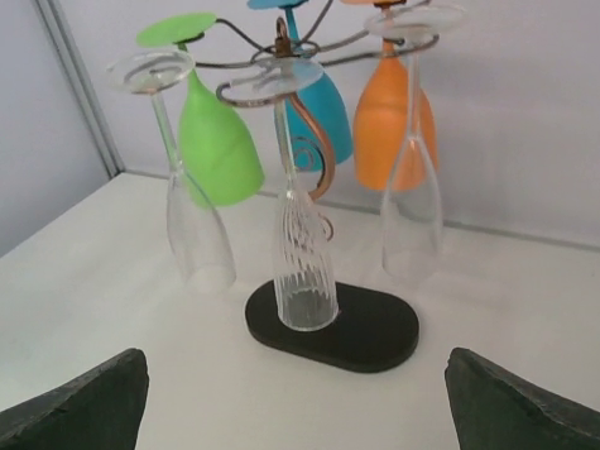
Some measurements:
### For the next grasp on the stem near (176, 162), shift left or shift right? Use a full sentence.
In this image, the stem near (176, 162) sits on the gripper's left.

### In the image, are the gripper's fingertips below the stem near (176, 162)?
Yes.

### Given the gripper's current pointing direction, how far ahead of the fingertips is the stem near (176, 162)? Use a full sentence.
The fingertips would draw level with the stem near (176, 162) after a forward move of 27.3 centimetres.

